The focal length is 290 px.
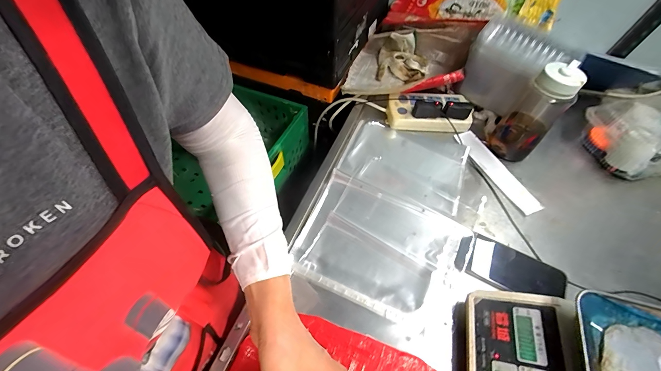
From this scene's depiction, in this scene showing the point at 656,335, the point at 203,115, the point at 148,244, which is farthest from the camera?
the point at 656,335

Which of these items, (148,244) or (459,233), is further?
(459,233)

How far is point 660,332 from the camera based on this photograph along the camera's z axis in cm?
34.2

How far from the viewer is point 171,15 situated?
211mm

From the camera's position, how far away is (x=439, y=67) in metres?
0.801

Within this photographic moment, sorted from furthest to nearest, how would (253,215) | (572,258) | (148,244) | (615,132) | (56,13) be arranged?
(615,132) → (572,258) → (253,215) → (148,244) → (56,13)

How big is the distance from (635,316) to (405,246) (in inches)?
11.09

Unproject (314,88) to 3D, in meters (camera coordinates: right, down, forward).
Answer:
(-0.039, -0.236, 0.708)

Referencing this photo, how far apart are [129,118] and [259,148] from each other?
17.4 centimetres

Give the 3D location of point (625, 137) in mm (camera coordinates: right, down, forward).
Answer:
(580, -95, 573)

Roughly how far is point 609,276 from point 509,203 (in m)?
0.187

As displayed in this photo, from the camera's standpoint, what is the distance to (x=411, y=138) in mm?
645

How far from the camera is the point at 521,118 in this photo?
2.049 feet

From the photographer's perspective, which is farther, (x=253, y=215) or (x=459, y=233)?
(x=459, y=233)

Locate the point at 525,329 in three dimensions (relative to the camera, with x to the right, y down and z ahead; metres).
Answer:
(0.252, 0.186, 0.377)

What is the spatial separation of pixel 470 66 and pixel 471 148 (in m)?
0.246

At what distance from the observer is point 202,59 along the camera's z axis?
0.242 metres

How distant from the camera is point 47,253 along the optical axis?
0.503 ft

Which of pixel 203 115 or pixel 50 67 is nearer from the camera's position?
pixel 50 67

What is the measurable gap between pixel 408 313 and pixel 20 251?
430mm

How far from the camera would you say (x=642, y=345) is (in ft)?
1.103

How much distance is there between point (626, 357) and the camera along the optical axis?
329 millimetres

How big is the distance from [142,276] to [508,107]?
2.374 ft
